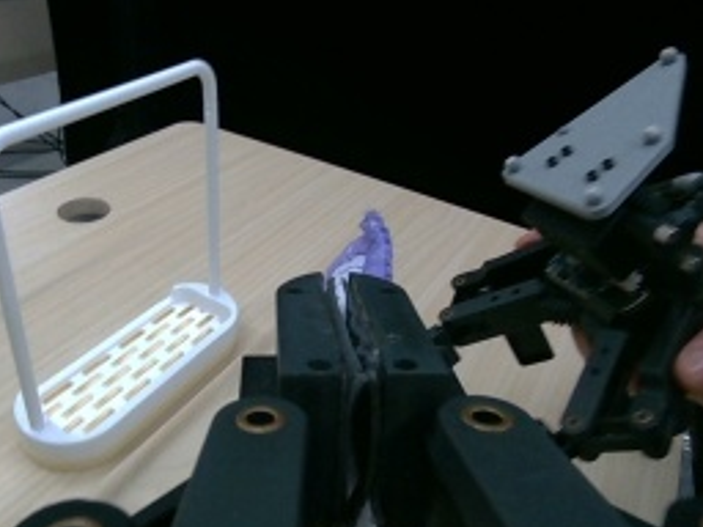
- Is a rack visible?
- Yes
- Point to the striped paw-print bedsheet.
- I can't spot any striped paw-print bedsheet.
